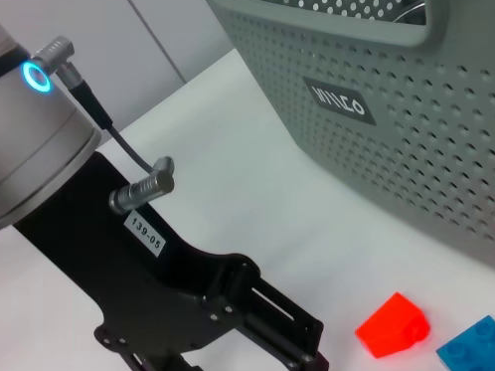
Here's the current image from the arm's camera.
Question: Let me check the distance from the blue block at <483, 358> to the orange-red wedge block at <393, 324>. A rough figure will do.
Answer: Around 2 inches.

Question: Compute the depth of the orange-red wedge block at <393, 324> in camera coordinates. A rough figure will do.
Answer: It's roughly 12 inches from the lens.

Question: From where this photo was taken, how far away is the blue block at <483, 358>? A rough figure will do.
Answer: Maybe 11 inches.

